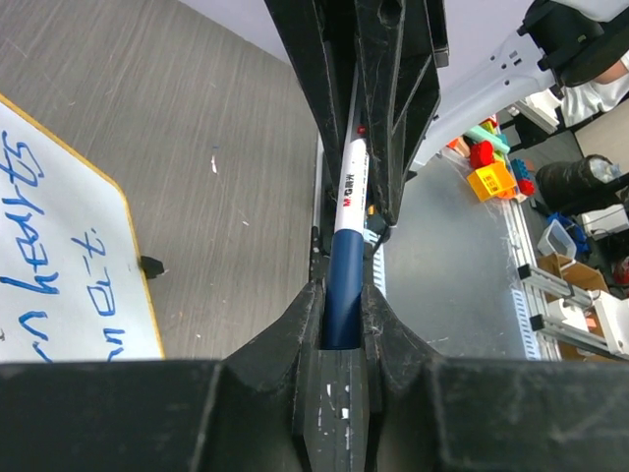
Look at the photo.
Along the viewing direction, how far away is the spot at (8, 163)?
a) 0.276 meters b) 0.606 meters
Answer: a)
How far do you reckon the spot at (107, 39) is from the spot at (583, 253)?
a) 7.206 meters b) 3.554 meters c) 14.608 meters
Answer: b)
How far is the spot at (0, 231) from me, looking through this camera?
a) 0.378 meters b) 0.106 meters c) 0.247 meters d) 0.162 meters
Answer: c)
how far away is the spot at (583, 253) from the camera in this shot
a) 3.175 meters b) 4.506 meters c) 2.236 meters
Answer: a)
I need the actual distance from the spot at (561, 110) to the spot at (102, 303), not the on-screen one.
a) 0.954 meters b) 1.681 meters c) 0.542 meters d) 0.308 meters
Answer: b)
